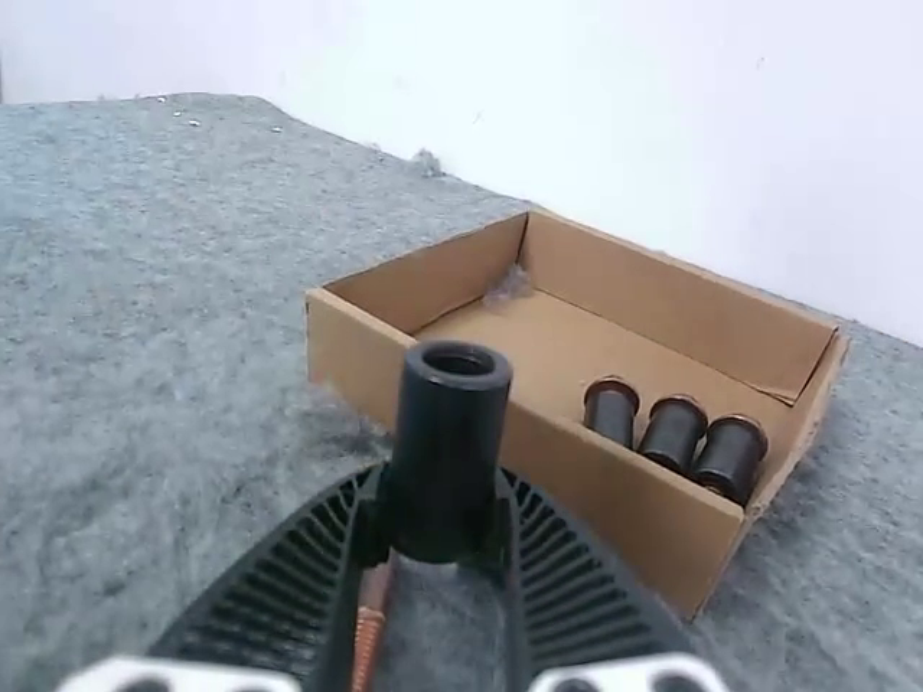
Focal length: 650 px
the black sleeve width, estimated (inches) = 0.7
approx. length of the black sleeve (inches) = 1.4
the black sleeve z-depth (inches) = 3.9
Euclidean the box located at (607, 490)–the black sleeve located at (449, 440) (inches) = 3.4
